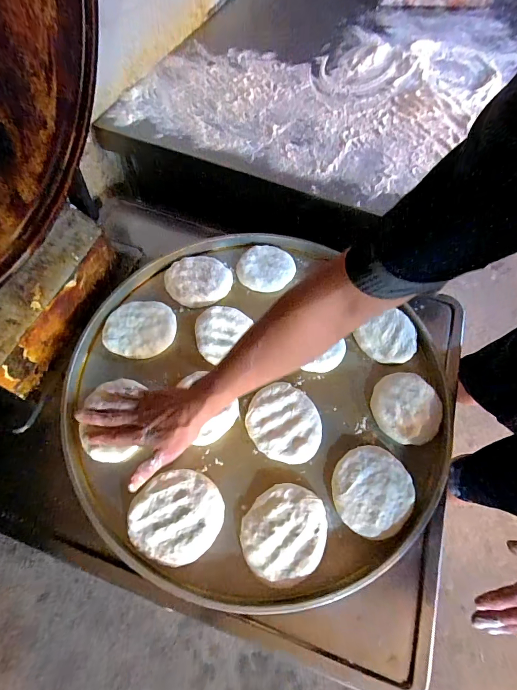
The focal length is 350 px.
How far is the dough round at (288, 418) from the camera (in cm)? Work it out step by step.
Edge pixels: (284, 381), (284, 463)
Physical span ≈ 12.2 cm
Span in pixels = 463 - 381 = 82 px
Distance = focal length * physical span / span in pixels = 350 * 12.2 / 82 = 52.1 cm
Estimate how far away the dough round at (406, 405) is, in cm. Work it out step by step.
Edge pixels: (406, 372), (406, 445)
Physical span ≈ 11.2 cm
Span in pixels = 445 - 372 = 73 px
Distance = focal length * physical span / span in pixels = 350 * 11.2 / 73 = 53.7 cm
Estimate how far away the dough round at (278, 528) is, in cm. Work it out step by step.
Edge pixels: (283, 483), (283, 586)
Physical span ≈ 13.5 cm
Span in pixels = 586 - 483 = 103 px
Distance = focal length * physical span / span in pixels = 350 * 13.5 / 103 = 45.9 cm
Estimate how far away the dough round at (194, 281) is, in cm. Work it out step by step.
Edge pixels: (163, 281), (233, 281)
Physical span ≈ 12.4 cm
Span in pixels = 233 - 163 = 70 px
Distance = focal length * physical span / span in pixels = 350 * 12.4 / 70 = 62.0 cm
